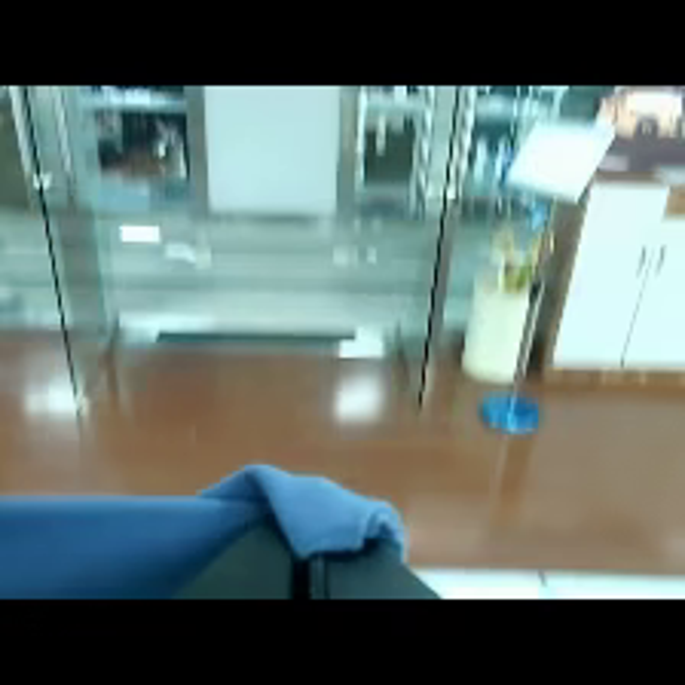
Query: the depth at the surface at [218, 108] (metres)? A rough figure will do.
Result: 1.5 meters
Query: nearer the camera? the surface at [616, 475] or the surface at [665, 276]
Result: The surface at [616, 475]
Query: Tell me the distance from the camera to the surface at [625, 212]. (in metres) A rough figure will do.
Result: 1.3 meters
Query: Guess how far the surface at [71, 429] is from the lens. (in metres) A rough figure will do.
Result: 1.3 meters
